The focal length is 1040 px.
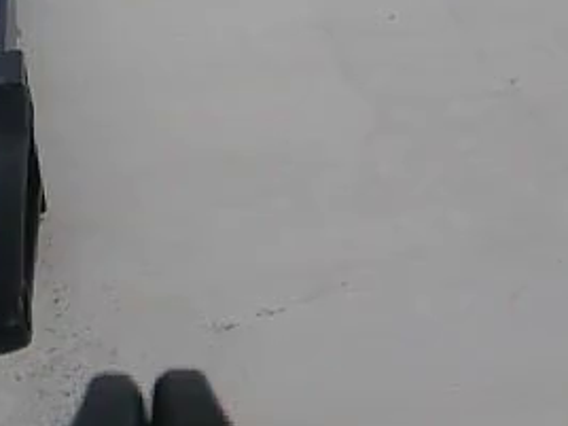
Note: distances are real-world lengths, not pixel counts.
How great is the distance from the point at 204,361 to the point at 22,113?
100mm

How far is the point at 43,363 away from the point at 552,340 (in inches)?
6.37

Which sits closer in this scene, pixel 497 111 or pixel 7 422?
pixel 7 422

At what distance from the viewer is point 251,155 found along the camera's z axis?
16.50 inches

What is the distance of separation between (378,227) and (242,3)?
0.177 meters

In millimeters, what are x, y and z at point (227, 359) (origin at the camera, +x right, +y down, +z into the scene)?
(-18, 47, 339)

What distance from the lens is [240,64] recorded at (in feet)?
1.542

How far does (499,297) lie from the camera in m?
0.356

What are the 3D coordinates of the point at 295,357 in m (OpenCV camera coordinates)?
(0.003, 0.046, 0.339)

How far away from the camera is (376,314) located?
0.352m

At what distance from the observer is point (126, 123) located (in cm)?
43.9

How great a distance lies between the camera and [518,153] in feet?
1.354

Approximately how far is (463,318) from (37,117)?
0.206 metres

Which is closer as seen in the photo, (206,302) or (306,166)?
(206,302)

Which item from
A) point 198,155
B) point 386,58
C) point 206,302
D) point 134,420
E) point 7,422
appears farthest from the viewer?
point 386,58

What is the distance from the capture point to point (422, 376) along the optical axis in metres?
0.333

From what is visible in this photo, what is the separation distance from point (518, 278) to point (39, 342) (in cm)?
16.1

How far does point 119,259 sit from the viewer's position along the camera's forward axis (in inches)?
14.84

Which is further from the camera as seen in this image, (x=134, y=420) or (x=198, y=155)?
(x=198, y=155)

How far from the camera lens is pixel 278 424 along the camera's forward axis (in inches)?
12.59

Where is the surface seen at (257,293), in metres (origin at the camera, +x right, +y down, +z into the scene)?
(-0.009, 0.028, 0.362)

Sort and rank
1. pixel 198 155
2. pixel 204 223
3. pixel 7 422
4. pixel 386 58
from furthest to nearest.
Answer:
1. pixel 386 58
2. pixel 198 155
3. pixel 204 223
4. pixel 7 422

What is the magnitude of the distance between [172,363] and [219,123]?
13.0cm
